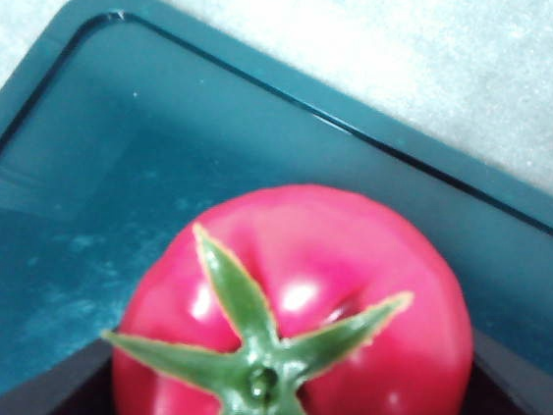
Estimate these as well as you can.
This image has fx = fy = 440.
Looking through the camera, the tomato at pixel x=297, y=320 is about 7.5 centimetres away.
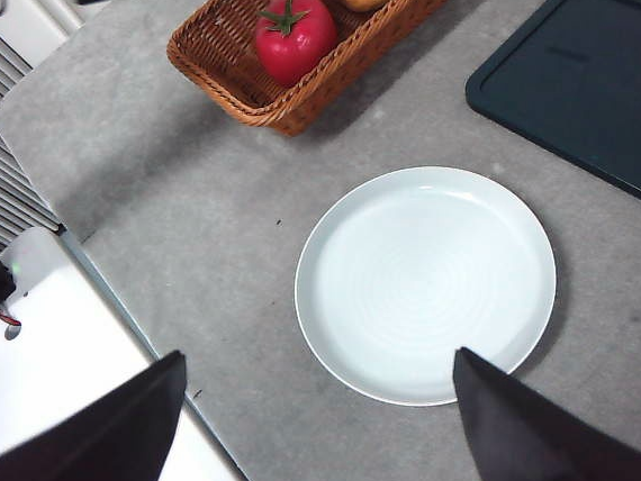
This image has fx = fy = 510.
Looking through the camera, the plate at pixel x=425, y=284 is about 37.8 centimetres away.
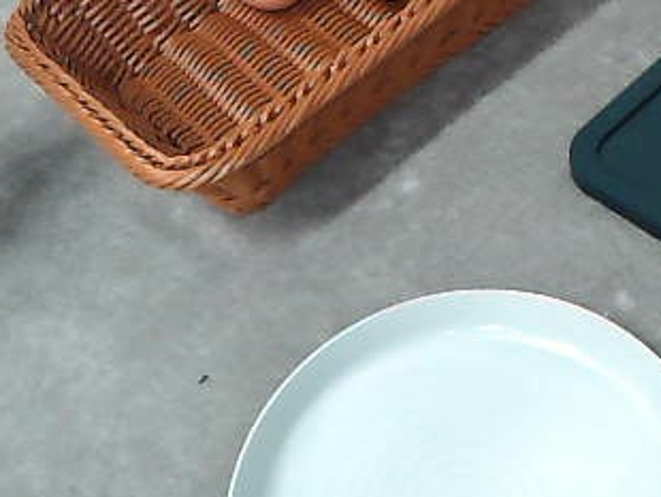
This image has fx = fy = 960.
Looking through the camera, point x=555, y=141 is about 46.8 centimetres away.
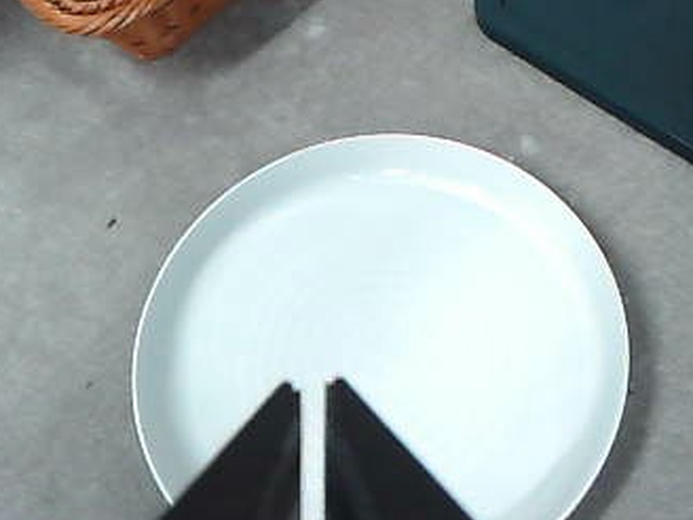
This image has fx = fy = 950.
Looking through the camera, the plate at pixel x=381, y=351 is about 37.5 centimetres away.
